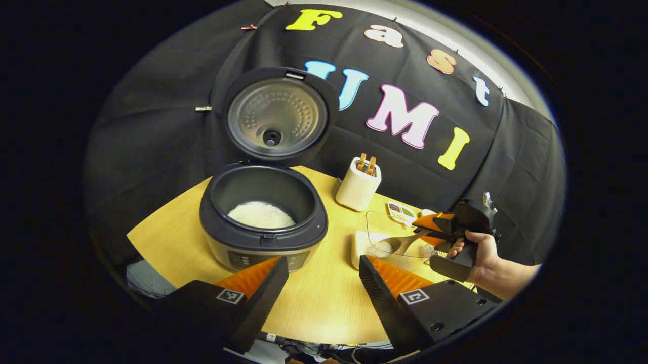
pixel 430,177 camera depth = 31.1 inches
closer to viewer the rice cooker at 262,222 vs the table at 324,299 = the table
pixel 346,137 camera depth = 30.2 inches
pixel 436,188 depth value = 31.9 inches
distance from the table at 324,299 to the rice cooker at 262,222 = 9.0 inches
